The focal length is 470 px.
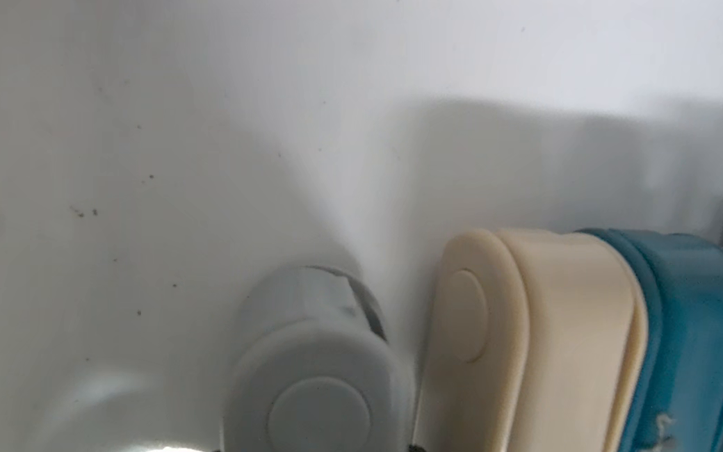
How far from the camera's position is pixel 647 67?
10.1 cm

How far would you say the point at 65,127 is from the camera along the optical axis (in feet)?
0.232

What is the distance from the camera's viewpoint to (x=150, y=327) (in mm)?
86

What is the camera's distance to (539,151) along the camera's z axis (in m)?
0.099

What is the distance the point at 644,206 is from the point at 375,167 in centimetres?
6.7

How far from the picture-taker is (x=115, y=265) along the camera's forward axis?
8.0cm

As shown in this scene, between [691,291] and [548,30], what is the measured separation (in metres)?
0.051

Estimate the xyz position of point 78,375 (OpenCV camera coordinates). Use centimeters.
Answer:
(-5.4, 2.7, 8.4)

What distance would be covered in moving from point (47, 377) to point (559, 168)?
0.359 feet

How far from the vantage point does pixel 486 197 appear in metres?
0.099

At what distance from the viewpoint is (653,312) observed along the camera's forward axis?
86 mm

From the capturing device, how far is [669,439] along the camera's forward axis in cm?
9.3

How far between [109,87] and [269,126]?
0.026m

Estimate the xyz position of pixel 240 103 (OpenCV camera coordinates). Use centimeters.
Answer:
(-2.1, -2.0, 7.8)

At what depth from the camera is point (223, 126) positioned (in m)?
0.079

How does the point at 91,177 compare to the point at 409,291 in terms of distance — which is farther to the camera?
the point at 409,291

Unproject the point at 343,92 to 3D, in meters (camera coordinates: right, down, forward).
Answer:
(-0.004, -0.022, 0.083)

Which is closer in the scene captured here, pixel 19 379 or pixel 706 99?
pixel 19 379

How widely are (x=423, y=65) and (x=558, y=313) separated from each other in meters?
0.045

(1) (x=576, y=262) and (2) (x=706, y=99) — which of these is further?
(2) (x=706, y=99)

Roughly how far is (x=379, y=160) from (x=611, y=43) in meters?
0.051
